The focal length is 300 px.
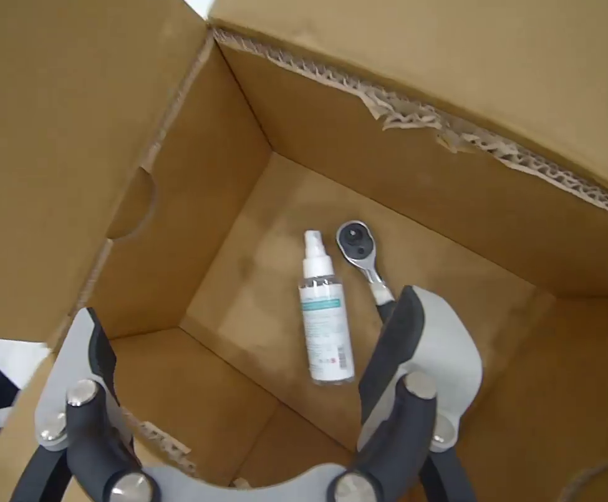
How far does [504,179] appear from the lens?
175 mm

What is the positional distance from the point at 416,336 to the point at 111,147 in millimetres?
189

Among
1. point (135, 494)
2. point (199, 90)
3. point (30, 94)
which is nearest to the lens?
point (135, 494)

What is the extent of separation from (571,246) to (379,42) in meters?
0.164

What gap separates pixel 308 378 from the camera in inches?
11.87

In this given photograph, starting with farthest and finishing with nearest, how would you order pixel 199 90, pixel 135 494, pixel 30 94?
1. pixel 199 90
2. pixel 30 94
3. pixel 135 494

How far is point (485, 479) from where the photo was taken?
0.667 feet

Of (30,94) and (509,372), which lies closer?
(30,94)

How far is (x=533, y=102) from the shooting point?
14.8 cm

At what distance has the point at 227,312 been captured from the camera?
1.052ft

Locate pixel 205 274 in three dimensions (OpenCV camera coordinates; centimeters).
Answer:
(-11.2, 2.9, 33.0)

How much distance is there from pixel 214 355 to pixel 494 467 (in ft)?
0.825

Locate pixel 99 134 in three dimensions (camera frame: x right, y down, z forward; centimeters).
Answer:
(-11.8, -6.7, 16.2)

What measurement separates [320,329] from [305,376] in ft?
0.225

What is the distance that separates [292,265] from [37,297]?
0.710 ft

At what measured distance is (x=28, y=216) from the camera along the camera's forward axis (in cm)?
14.5

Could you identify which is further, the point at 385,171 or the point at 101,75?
the point at 385,171

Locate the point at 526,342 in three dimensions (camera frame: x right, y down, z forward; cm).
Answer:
(18.9, 7.9, 27.3)

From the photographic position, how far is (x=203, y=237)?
28.9 centimetres

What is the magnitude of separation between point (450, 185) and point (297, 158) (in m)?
0.155

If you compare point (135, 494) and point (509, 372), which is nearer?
point (135, 494)

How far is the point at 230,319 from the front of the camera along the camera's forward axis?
1.048ft

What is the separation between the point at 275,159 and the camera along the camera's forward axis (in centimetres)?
33.5
